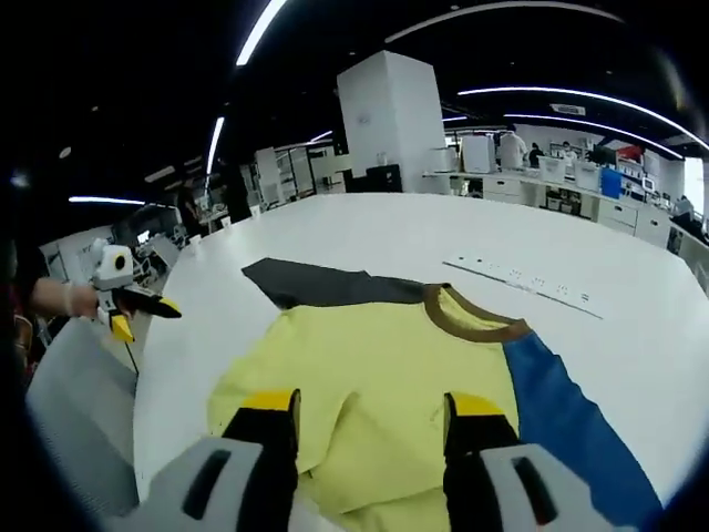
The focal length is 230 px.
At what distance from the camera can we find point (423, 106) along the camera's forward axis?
2400mm

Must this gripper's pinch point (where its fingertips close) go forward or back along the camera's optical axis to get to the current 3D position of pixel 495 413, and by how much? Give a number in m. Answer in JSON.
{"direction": "back", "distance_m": 0.053}

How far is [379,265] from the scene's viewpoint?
16.28 inches

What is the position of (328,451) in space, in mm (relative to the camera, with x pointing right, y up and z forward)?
(-29, -127, 139)

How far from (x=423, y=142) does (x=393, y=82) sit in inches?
35.13

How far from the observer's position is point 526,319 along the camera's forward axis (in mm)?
232

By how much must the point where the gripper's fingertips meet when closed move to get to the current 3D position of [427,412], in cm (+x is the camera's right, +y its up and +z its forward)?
(3.5, -4.7, 2.9)

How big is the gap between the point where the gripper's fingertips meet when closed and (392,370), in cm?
7.9

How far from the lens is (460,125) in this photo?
4.770 m

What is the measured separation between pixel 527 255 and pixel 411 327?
296mm

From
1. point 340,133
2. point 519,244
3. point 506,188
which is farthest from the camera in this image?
point 340,133

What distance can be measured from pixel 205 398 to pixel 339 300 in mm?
223

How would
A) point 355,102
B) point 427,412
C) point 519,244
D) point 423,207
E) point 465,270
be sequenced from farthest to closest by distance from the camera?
point 355,102 > point 423,207 > point 519,244 > point 465,270 > point 427,412

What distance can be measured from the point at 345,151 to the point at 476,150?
2027mm

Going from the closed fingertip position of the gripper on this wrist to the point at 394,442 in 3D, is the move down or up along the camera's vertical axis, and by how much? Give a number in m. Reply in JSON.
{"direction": "down", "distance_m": 0.062}

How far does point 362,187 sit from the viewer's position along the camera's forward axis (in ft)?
8.856

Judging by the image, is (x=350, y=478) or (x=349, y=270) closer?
(x=350, y=478)

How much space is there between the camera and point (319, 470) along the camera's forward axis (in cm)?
12.4

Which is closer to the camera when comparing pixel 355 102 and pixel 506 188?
pixel 506 188

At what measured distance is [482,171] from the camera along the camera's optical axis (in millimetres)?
1909

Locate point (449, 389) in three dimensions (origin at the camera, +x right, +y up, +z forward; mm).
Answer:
(68, -90, 171)

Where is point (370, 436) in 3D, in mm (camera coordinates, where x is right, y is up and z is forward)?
(2, -116, 148)

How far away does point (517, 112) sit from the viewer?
3899 mm

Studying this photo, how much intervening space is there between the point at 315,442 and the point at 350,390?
0.189 feet

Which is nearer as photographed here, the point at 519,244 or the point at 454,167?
the point at 519,244

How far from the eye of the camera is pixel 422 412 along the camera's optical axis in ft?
0.517

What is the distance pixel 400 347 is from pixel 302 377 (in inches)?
3.97
